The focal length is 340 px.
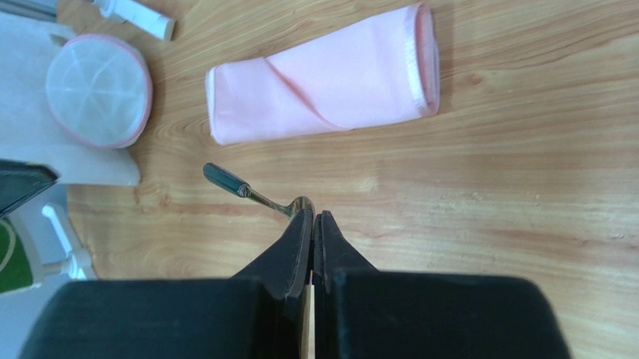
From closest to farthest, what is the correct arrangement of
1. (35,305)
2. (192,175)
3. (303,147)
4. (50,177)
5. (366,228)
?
1. (50,177)
2. (366,228)
3. (303,147)
4. (192,175)
5. (35,305)

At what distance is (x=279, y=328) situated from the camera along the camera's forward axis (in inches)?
1.94

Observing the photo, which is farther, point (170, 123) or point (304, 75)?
point (170, 123)

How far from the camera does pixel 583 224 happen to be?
21.4 centimetres

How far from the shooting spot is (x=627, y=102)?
20.0 centimetres

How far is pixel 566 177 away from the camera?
0.716 feet

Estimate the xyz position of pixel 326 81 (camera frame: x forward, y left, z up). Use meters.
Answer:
(0.296, -0.006, 0.085)

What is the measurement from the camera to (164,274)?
512mm

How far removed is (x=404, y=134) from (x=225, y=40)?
256 mm

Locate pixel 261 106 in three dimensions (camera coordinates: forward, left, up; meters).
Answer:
(0.342, 0.059, 0.074)

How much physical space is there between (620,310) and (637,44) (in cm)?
15.6

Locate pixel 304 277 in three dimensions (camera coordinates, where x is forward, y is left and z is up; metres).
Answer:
(0.081, 0.004, -0.023)

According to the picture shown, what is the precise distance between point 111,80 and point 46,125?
0.132 meters

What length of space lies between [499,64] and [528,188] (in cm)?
8.8

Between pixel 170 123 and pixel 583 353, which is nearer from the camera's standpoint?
pixel 583 353

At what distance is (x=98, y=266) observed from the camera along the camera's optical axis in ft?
2.154

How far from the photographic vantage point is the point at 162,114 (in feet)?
1.623

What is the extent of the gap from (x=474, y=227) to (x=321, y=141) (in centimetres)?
15.4

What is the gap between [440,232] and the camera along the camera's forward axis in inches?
10.51

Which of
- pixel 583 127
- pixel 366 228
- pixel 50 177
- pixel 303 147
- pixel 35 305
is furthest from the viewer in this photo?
pixel 35 305

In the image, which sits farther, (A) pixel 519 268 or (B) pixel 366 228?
(B) pixel 366 228

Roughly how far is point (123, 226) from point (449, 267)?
1.790ft

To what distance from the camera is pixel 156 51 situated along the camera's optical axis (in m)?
0.498
